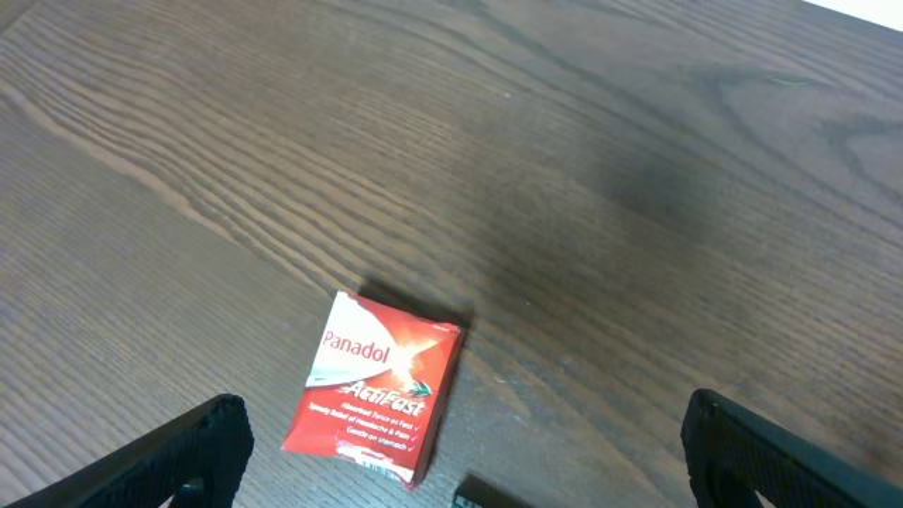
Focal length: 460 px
Are my finger tips less than 20 centimetres off from the red Panadol box at <371, 404>? Return a boolean.
True

